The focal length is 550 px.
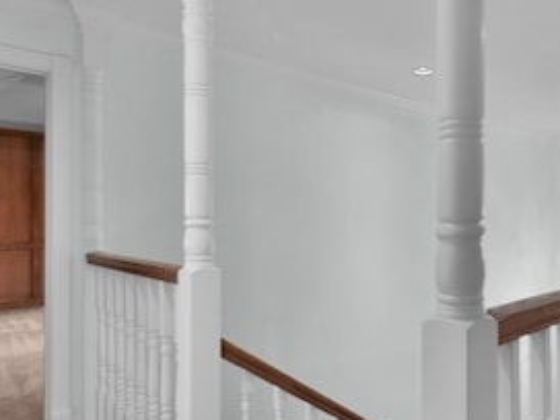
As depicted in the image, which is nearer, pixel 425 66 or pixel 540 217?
pixel 425 66

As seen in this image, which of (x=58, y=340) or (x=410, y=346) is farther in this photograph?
(x=410, y=346)

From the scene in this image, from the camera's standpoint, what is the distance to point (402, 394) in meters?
4.82

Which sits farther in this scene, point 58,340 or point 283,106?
point 283,106

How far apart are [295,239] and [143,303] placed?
186cm

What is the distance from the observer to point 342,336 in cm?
441

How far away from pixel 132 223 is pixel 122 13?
111 centimetres

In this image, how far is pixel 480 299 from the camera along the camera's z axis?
100 cm

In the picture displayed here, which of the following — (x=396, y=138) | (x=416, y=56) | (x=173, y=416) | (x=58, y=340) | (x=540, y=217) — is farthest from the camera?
(x=540, y=217)

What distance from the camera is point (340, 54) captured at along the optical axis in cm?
372

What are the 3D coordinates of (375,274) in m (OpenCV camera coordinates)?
(0.86, 0.56, 4.66)

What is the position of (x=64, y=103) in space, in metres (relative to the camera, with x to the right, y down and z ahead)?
(-1.03, -0.53, 3.09)

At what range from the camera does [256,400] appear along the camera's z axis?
155 inches

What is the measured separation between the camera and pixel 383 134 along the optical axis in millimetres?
4724

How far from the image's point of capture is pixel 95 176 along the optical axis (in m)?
3.08

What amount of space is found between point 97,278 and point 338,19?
1.83 metres

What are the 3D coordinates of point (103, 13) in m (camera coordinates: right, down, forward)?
(-0.85, -1.01, 3.12)

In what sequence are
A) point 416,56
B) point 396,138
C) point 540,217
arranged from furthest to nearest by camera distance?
point 540,217, point 396,138, point 416,56

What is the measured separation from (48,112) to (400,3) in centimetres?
185

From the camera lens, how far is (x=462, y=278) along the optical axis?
0.98 m

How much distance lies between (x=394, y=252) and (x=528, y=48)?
2.12 m

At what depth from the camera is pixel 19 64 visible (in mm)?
3035

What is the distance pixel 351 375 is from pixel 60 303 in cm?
234
